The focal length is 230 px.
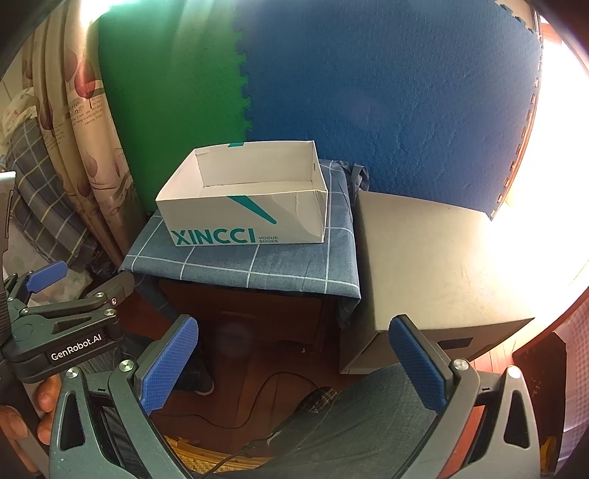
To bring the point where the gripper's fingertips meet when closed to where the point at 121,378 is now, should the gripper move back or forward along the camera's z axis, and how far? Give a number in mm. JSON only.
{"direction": "back", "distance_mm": 73}

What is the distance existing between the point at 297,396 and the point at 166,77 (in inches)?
44.29

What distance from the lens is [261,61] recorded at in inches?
18.34

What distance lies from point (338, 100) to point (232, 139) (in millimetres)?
360

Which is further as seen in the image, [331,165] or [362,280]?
[331,165]

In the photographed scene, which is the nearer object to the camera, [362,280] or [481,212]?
[362,280]

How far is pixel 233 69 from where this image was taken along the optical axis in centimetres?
48.5

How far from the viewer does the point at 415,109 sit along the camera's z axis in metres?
0.506

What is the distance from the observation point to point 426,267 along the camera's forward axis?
418 millimetres

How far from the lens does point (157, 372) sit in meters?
0.068

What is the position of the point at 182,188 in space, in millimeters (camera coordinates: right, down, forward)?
(-240, -133, 435)

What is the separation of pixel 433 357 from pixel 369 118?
679mm

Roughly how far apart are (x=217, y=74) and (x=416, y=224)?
2.322ft

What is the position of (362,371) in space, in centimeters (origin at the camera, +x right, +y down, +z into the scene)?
(20.3, 35.4, 57.4)

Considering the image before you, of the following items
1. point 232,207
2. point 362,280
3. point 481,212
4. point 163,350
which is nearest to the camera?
point 163,350

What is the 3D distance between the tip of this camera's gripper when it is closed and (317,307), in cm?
38.3

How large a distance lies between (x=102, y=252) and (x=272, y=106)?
100.7 centimetres

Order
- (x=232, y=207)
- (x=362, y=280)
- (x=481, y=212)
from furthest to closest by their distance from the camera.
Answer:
(x=481, y=212) > (x=362, y=280) > (x=232, y=207)

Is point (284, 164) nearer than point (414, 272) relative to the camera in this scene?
No

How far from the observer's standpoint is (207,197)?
330 millimetres

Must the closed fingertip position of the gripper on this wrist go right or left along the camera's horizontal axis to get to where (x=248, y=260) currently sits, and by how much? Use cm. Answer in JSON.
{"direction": "left", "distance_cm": 8.0}

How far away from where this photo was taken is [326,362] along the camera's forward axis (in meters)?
0.701

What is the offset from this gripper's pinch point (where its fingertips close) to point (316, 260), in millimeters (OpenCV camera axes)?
(38, -19, 261)

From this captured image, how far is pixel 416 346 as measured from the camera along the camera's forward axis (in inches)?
3.17

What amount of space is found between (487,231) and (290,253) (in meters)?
0.609

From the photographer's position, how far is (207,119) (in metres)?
0.615

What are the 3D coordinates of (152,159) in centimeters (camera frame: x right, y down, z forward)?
(-55.7, -36.0, 71.6)
